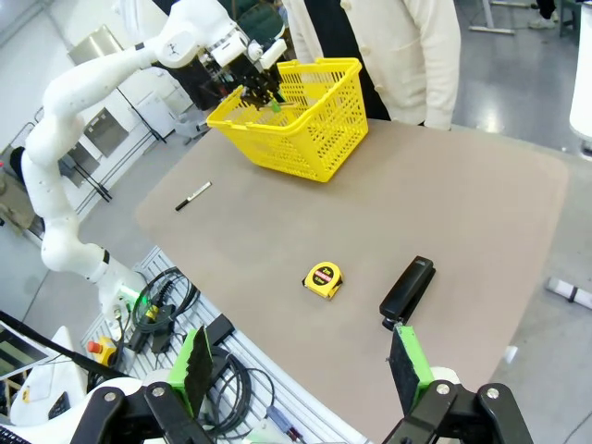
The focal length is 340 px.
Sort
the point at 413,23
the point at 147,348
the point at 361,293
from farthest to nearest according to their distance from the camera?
the point at 147,348
the point at 413,23
the point at 361,293

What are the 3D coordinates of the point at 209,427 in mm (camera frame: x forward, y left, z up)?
(622, 186, -427)

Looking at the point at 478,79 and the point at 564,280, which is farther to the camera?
the point at 478,79

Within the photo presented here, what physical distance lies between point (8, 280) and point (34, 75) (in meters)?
2.659

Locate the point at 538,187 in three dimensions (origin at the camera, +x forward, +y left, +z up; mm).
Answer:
(490, -436, 76)

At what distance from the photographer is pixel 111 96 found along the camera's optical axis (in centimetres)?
370.8

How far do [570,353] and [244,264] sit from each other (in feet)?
3.895

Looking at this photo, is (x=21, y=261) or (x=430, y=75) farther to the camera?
(x=21, y=261)

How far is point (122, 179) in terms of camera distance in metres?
4.051

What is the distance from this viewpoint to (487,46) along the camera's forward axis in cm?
235.1

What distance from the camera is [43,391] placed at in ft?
2.956

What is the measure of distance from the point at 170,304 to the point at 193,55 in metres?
0.710

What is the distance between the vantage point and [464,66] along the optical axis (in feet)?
7.582

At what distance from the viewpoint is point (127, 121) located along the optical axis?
3.986 m

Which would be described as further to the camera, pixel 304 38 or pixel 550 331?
pixel 550 331

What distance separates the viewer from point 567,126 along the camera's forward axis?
1.530 m

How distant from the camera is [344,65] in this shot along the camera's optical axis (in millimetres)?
680

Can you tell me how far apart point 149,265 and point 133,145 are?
145.03 inches

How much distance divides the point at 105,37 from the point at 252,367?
440.9 cm

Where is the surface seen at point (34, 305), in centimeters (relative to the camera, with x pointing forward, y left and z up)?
(344.9, 349.0, -101.7)

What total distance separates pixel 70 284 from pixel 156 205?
305.4 cm

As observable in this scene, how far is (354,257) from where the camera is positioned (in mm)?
595

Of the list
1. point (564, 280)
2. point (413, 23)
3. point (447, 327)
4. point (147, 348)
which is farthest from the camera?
point (564, 280)
